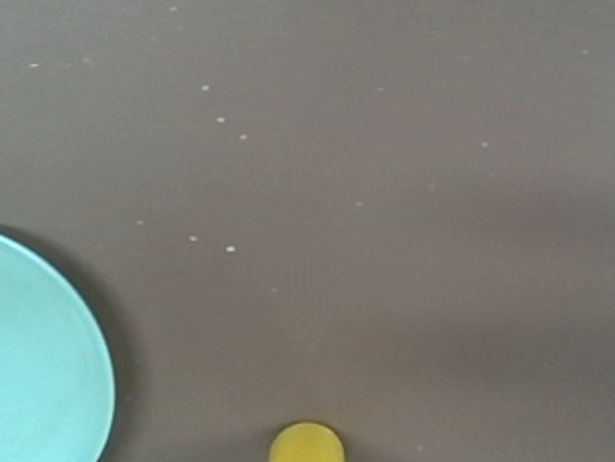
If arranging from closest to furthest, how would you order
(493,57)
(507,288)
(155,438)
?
(493,57) → (507,288) → (155,438)

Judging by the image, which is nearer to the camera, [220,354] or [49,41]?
[49,41]

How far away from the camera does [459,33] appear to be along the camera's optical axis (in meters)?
0.439

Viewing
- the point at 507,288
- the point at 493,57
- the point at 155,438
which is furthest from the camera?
the point at 155,438

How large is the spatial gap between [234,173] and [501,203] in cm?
16.0

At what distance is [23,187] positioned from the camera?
0.475 metres

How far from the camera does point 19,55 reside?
1.500 ft

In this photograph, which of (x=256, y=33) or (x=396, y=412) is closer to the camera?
(x=256, y=33)

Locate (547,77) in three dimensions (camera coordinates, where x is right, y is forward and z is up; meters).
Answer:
(0.140, 0.441, 0.090)

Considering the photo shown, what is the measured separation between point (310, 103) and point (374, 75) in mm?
40

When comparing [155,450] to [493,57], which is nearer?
[493,57]

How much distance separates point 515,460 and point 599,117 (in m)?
0.227

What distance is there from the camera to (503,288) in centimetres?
47.0

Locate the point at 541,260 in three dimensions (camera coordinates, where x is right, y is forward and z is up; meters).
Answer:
(0.144, 0.465, -0.018)

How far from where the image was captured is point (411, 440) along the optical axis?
49.7 centimetres

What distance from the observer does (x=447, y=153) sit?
0.455 meters

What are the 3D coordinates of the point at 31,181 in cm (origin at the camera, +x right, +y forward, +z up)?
(-16.0, 47.4, 2.9)

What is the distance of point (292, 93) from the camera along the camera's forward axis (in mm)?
452

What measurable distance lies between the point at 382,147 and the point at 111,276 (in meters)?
0.181

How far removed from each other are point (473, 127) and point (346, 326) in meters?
0.144

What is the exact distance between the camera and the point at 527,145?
0.451 m

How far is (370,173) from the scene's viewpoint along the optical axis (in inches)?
18.12

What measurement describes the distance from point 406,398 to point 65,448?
216 mm
